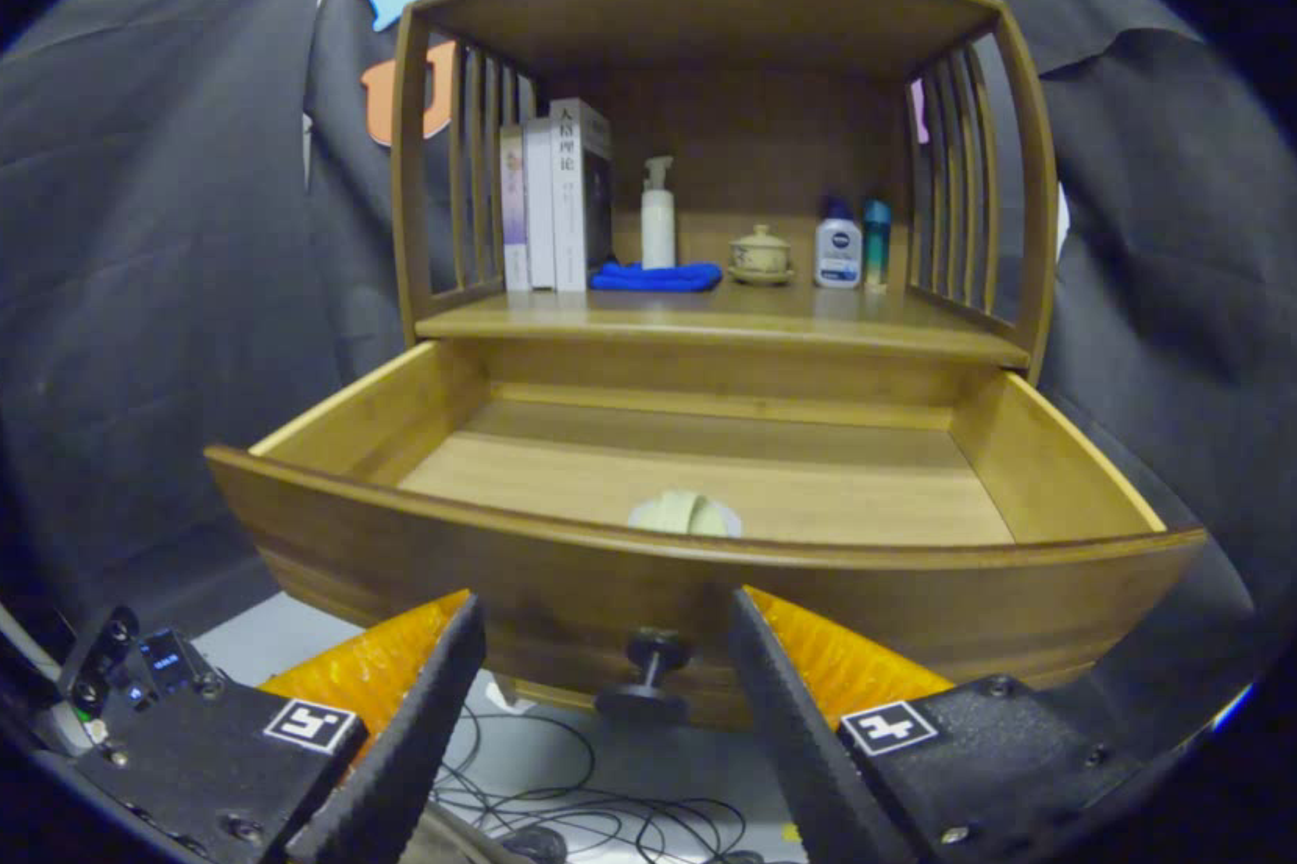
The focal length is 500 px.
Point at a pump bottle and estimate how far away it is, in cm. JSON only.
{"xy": [660, 216], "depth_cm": 61.9}
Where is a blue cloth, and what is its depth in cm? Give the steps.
Pixel: (655, 277)
Opposite edges: (591, 276), (721, 278)
Apparent size = √((721 − 591)² + (278 − 276)²) = 130 px
True size ≈ 15.1 cm
Distance = focal length × true size ÷ apparent size = 500 × 15.1 ÷ 130 = 58.1 cm
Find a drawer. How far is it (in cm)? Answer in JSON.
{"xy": [697, 567], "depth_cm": 14.3}
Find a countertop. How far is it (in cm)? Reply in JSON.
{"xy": [697, 321], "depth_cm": 39.5}
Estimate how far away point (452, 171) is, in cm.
45.1
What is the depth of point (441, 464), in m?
0.416
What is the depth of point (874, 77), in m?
0.480
